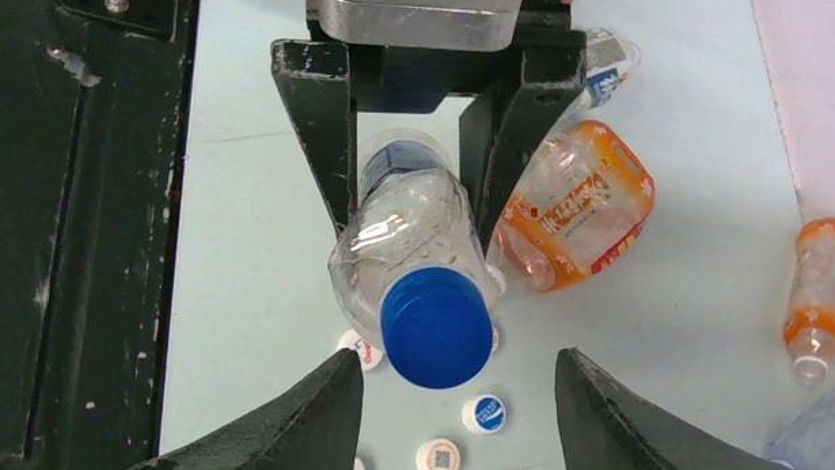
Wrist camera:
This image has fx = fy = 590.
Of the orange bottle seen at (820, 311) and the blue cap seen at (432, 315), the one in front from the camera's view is the blue cap.
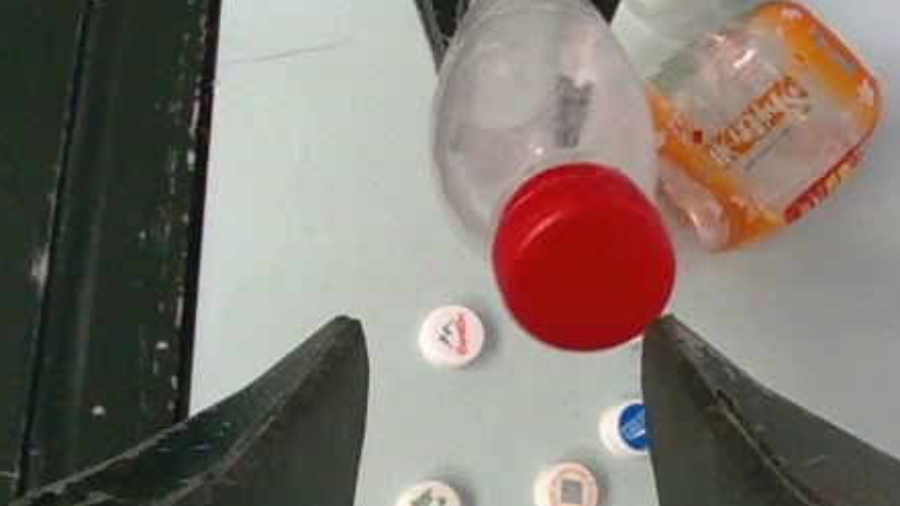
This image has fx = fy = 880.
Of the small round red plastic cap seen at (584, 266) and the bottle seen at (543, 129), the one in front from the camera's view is the small round red plastic cap.
